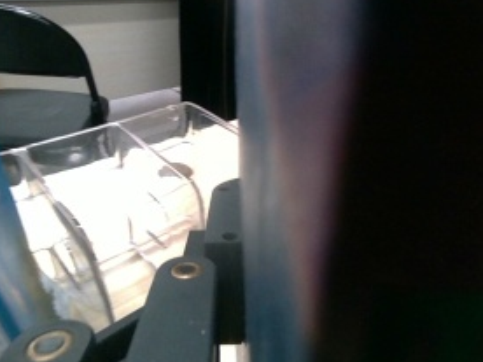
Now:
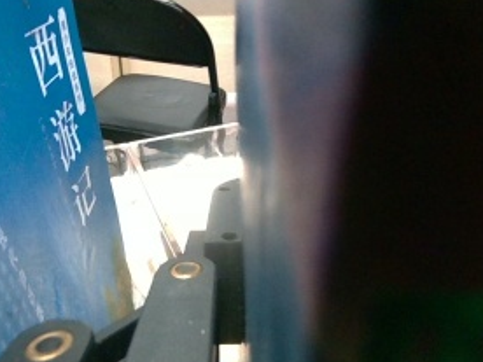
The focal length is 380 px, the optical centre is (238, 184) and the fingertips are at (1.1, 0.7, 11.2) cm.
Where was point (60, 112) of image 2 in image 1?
out of view
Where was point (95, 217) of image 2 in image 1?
[1, 209]
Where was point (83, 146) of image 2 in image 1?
out of view
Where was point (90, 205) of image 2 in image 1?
out of view
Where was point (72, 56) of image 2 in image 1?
out of view
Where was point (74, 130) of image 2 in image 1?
out of view
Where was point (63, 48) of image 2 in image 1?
out of view
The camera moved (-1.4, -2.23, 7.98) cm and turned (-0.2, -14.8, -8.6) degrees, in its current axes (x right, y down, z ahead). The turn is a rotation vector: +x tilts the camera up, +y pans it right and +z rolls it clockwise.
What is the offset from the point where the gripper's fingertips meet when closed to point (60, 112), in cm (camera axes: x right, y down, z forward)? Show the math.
Same point in image 1: out of view, so can't triangulate
Estimated depth ≈ 15.7 cm
Right of the camera = (x − centre x) × depth ÷ focal length = (60 − 238) × 15.7 ÷ 380 = -7.4 cm
Down from the camera = (y − centre y) × depth ÷ focal length = (112 − 184) × 15.7 ÷ 380 = -3.0 cm
Offset = (right, down, depth) − fingertips = (-7.4, -3.0, 15.7) − (1.1, 0.7, 11.2) = (-8.5, -3.7, 4.5) cm
Would the fingertips close on that exact spot? no
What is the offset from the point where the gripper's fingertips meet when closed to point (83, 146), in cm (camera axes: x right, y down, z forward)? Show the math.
Same point in image 1: out of view, so can't triangulate
Estimated depth ≈ 18.0 cm
Right of the camera = (x − centre x) × depth ÷ focal length = (83 − 238) × 18.0 ÷ 380 = -7.3 cm
Down from the camera = (y − centre y) × depth ÷ focal length = (146 − 184) × 18.0 ÷ 380 = -1.8 cm
Offset = (right, down, depth) − fingertips = (-7.3, -1.8, 18.0) − (1.1, 0.7, 11.2) = (-8.4, -2.5, 6.8) cm
Would the fingertips close on that exact spot? no
